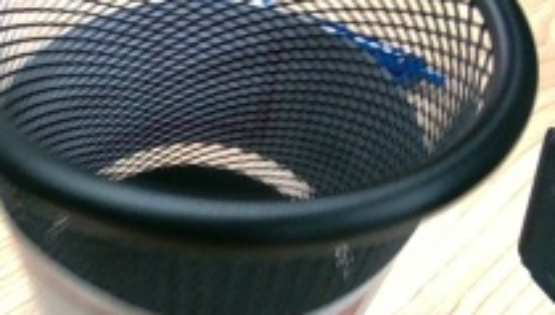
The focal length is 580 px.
<question>At which pixel can you see the cup, and how far away, in inches? Not visible? Then just say 'unknown'.</question>
<answer>column 225, row 154, 6.5 in</answer>
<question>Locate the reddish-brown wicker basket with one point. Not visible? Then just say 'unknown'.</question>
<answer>unknown</answer>
<question>Of the two, the spot at column 270, row 162 and the spot at column 236, row 3, which is closest to the camera? Use a full sentence.</question>
<answer>Depth-wise, of the spot at column 270, row 162 and the spot at column 236, row 3, the nearer is the spot at column 236, row 3.</answer>
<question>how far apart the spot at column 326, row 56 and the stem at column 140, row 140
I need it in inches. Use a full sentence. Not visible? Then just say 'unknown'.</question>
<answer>unknown</answer>
